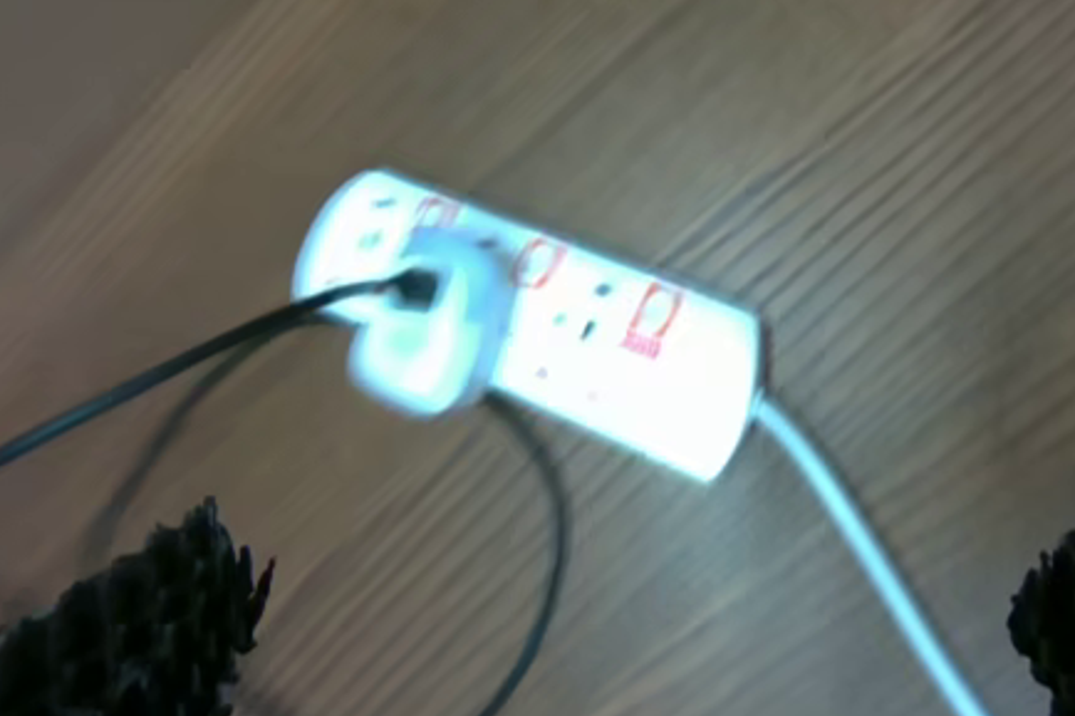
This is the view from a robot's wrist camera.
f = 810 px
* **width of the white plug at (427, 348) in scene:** 47 mm
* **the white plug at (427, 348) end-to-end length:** 70 mm
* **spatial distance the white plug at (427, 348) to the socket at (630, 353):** 77 mm
